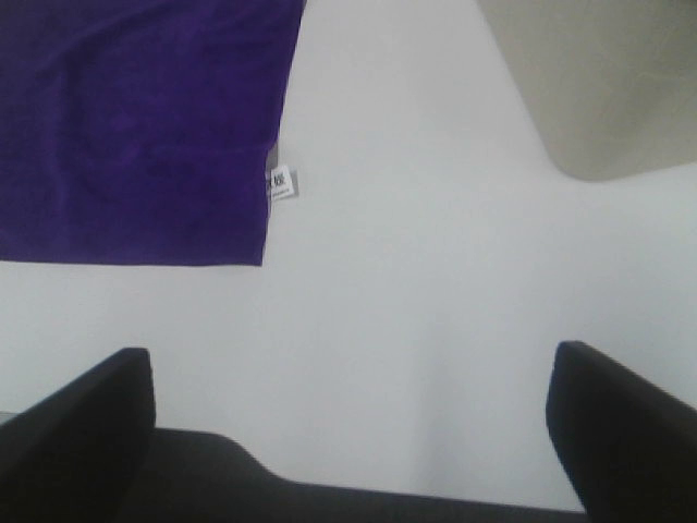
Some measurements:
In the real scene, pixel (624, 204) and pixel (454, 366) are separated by 7.2 in, point to point.
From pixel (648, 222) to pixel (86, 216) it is 17.2 in.
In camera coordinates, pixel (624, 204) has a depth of 16.4 in.
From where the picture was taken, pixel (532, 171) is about 17.1 in away.
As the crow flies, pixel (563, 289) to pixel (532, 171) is 3.9 in.
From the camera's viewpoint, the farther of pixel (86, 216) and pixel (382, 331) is pixel (86, 216).
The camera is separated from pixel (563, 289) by 15.4 in.
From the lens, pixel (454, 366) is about 14.7 in away.
